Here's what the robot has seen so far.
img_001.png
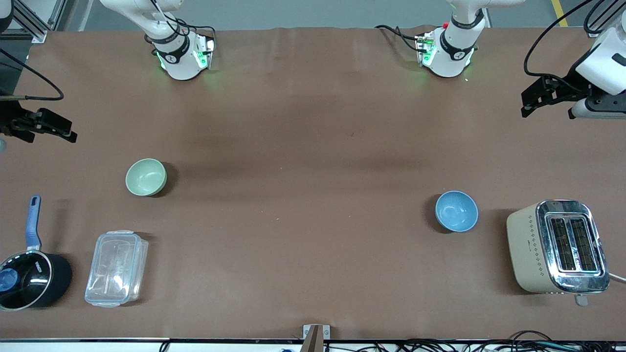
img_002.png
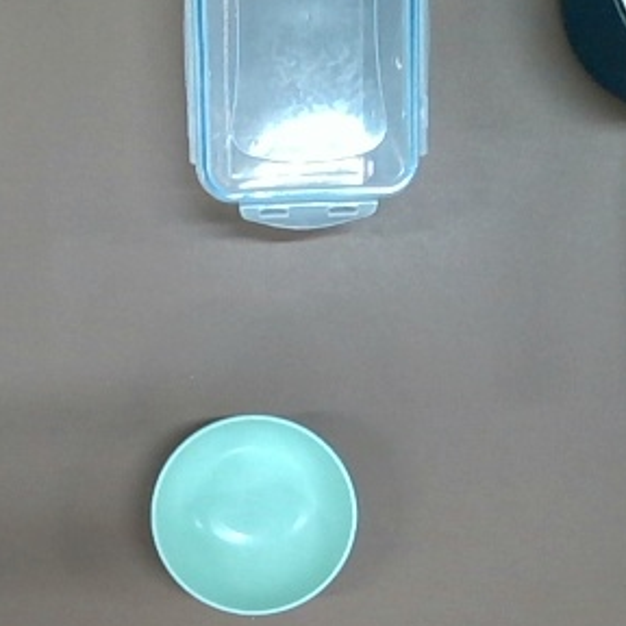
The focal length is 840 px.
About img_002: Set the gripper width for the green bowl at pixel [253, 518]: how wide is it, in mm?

139

